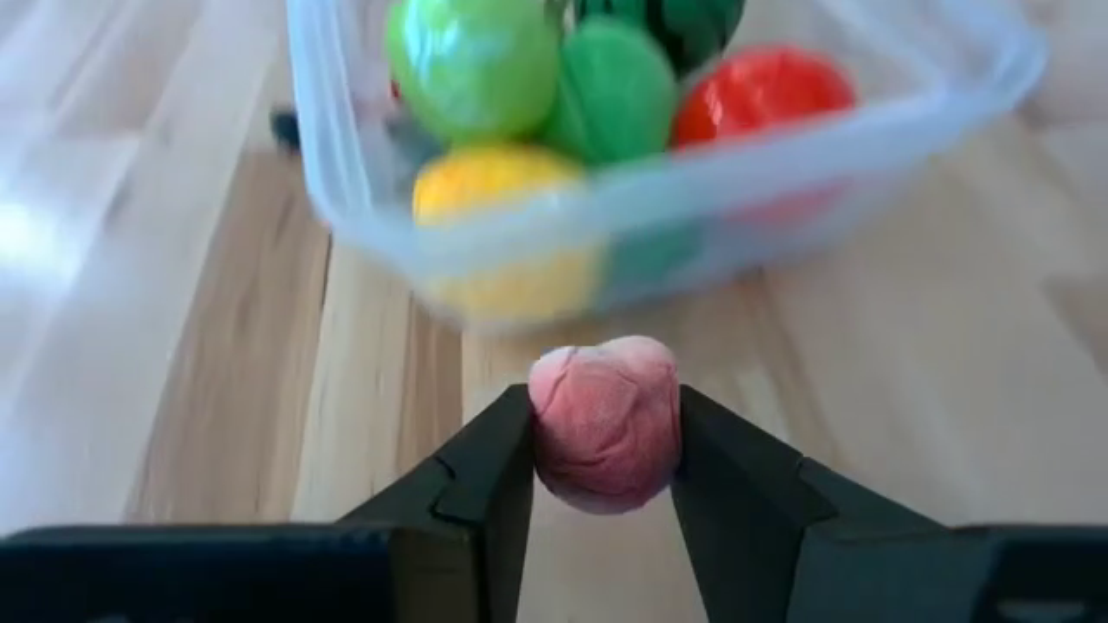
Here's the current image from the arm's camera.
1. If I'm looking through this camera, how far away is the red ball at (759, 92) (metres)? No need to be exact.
0.16 metres.
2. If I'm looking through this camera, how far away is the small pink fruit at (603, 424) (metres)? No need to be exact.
0.09 metres.
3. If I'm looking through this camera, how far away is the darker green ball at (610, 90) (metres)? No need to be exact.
0.16 metres.
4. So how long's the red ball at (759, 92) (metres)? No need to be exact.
0.05 metres.
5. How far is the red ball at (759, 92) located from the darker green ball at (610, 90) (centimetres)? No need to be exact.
4 centimetres.
